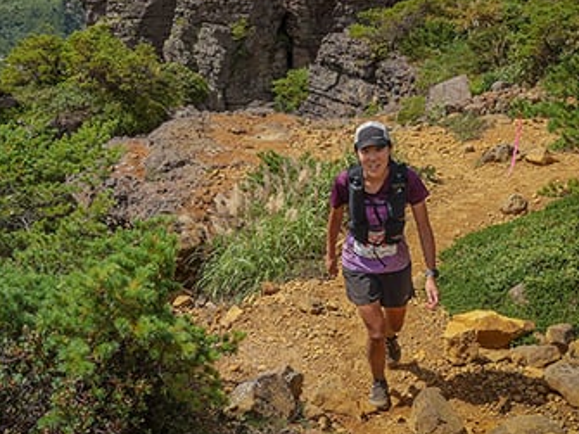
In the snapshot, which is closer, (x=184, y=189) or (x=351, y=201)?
(x=351, y=201)

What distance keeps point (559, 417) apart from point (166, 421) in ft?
9.03

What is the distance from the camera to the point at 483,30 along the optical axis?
17702 millimetres

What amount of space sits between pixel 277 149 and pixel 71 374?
27.7 ft

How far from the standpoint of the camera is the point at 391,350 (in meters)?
5.81

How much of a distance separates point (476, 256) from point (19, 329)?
5091 millimetres

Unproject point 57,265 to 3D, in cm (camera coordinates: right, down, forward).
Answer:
(-206, 44, 556)

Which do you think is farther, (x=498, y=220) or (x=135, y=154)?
(x=135, y=154)

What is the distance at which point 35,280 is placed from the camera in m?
4.27

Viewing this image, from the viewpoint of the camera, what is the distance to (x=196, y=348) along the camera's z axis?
3556 mm

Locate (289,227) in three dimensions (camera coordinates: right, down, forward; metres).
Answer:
(-0.02, 0.12, 8.24)

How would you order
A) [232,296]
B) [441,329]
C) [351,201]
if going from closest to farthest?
[351,201] < [441,329] < [232,296]

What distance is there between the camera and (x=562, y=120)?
21.0 ft

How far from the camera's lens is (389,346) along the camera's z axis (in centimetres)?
583

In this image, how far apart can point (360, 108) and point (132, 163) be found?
37.4 feet

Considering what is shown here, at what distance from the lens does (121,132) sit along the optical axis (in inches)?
629

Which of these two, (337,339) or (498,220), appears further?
(498,220)

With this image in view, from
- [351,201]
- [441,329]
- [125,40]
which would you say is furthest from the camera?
[125,40]

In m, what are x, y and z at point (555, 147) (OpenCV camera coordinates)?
(2.55, -0.69, 6.67)

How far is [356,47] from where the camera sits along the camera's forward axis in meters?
21.9

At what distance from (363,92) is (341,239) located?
540 inches

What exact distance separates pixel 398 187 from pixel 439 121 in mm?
8213

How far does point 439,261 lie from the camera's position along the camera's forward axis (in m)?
7.58
